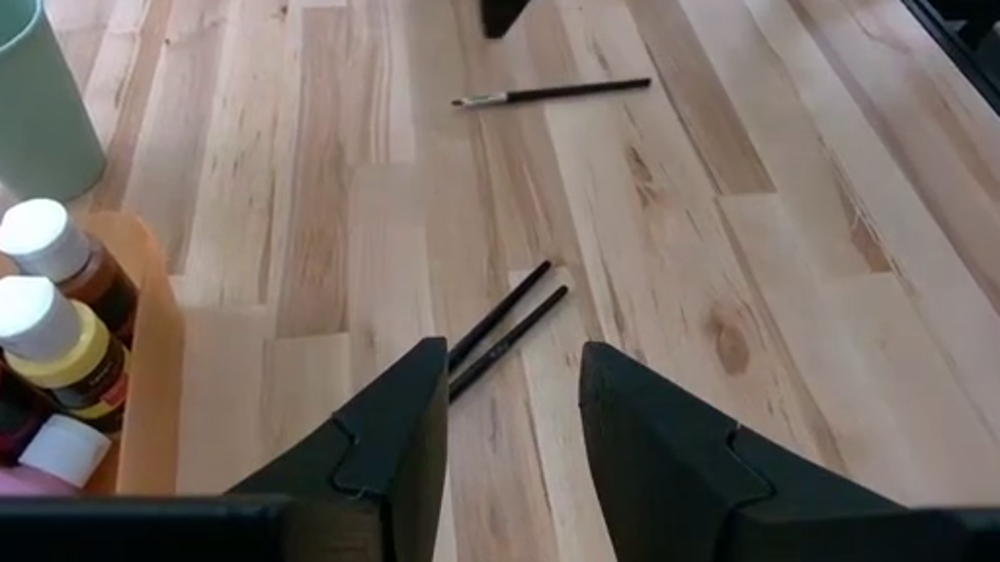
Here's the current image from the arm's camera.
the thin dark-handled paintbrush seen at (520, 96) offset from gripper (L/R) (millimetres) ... right: 30
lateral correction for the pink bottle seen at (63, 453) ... left
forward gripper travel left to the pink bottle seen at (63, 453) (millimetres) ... 117
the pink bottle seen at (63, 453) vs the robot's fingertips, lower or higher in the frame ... lower
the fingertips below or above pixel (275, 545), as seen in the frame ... above
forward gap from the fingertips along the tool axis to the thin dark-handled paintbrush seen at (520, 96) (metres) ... 0.36
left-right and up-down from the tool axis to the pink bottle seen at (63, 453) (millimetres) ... left: 172 and down: 101
